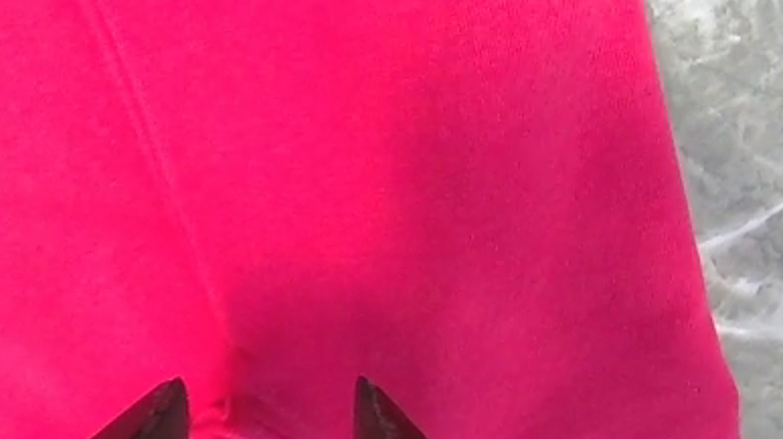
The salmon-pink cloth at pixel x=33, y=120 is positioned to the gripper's left.
